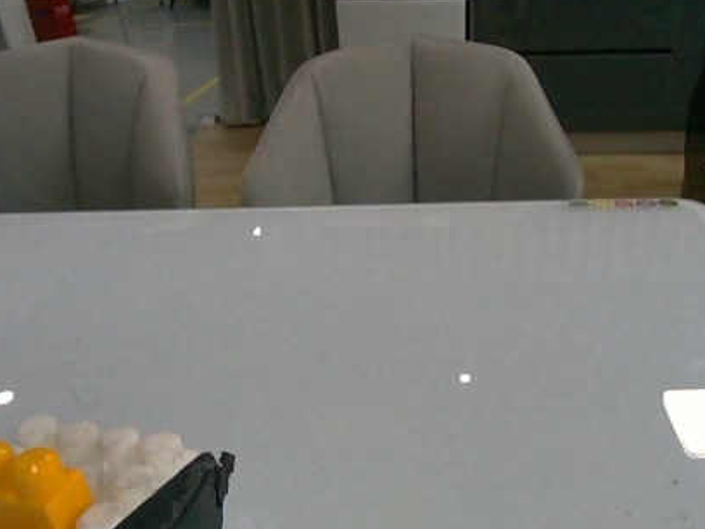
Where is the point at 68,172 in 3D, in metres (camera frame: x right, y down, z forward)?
(-0.445, -0.144, 1.142)

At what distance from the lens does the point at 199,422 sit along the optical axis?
52.7cm

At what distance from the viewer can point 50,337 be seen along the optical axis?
65.8 cm

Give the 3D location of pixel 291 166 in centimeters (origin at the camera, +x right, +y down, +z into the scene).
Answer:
(-8.2, -13.3, 96.9)

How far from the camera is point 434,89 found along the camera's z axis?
987mm

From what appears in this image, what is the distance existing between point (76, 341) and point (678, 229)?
25.67 inches

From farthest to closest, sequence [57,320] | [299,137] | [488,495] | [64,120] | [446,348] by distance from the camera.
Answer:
[64,120] → [299,137] → [57,320] → [446,348] → [488,495]

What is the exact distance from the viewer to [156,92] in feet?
3.455

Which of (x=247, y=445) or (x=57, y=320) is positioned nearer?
(x=247, y=445)

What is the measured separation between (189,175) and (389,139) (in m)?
0.292

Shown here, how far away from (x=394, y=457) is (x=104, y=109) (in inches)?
32.07

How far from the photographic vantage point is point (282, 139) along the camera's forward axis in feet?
3.212

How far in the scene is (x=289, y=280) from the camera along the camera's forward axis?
28.67 inches

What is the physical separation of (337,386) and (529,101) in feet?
1.839

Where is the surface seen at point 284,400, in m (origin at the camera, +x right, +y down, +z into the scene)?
(-0.053, 0.107, 0.544)

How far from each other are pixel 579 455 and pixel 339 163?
25.42 inches

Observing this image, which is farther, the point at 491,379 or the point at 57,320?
the point at 57,320

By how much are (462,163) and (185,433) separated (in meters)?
0.612

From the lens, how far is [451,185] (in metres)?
1.000

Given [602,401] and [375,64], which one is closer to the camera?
[602,401]

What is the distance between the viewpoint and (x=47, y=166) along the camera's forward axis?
1.139 meters

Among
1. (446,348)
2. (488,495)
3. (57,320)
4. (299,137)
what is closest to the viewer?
(488,495)

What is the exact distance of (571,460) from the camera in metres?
0.455
